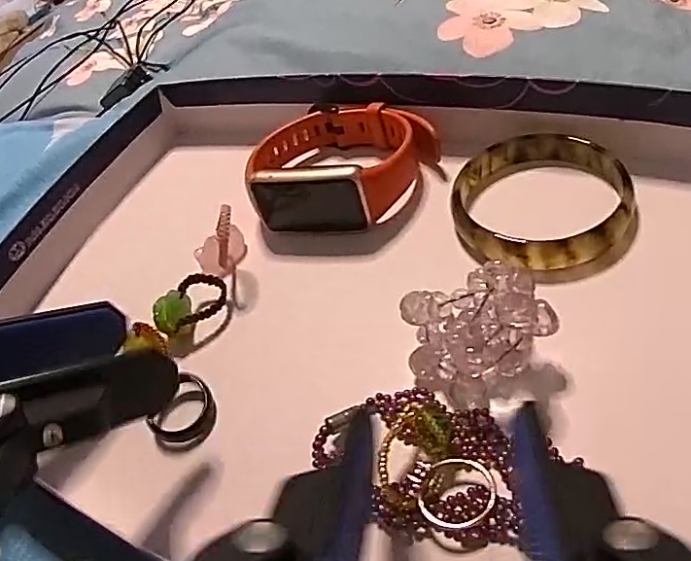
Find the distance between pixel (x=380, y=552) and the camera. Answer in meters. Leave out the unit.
0.132

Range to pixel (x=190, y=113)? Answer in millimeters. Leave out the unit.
287

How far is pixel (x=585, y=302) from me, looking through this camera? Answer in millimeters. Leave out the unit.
163

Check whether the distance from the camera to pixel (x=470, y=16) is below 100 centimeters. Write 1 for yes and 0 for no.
1

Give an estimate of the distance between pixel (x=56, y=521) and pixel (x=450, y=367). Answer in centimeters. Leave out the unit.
13.3

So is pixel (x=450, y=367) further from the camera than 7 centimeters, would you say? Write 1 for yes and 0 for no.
1

